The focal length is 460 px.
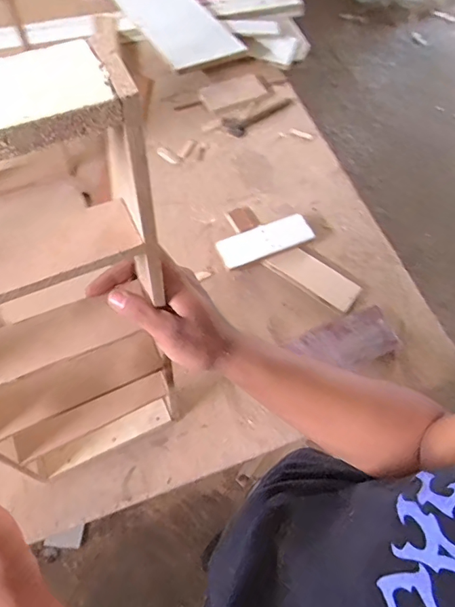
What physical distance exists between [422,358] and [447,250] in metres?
1.048

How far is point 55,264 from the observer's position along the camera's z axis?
0.301 m

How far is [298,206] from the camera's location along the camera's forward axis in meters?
0.964

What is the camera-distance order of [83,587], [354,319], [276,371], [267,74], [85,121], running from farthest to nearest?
[83,587] > [267,74] > [354,319] > [276,371] > [85,121]

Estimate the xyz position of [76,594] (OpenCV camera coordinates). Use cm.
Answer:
(-40.9, 78.7, 132.3)

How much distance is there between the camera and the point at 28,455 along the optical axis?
0.583m

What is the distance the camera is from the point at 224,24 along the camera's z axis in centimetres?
115.6

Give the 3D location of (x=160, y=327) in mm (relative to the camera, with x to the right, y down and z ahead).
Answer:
(-57, 19, 394)

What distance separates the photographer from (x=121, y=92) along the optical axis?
208 mm

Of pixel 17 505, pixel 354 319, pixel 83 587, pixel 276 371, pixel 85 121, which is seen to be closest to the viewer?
pixel 85 121

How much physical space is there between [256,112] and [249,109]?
0.059 feet

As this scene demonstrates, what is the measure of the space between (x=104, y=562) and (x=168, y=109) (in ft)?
4.046

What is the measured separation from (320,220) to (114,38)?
722mm

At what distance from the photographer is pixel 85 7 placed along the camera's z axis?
1.287 m

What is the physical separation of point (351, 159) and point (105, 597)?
1820 mm

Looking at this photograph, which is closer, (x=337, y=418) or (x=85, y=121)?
(x=85, y=121)

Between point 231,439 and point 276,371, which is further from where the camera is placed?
point 231,439

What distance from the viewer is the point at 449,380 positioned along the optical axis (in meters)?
0.795

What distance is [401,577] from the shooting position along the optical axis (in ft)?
0.928

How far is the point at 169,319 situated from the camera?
39.5 centimetres

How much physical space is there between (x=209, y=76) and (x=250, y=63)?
11.6cm

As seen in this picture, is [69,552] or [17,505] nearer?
[17,505]

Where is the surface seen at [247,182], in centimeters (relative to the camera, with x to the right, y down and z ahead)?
(4.3, -26.4, 98.1)
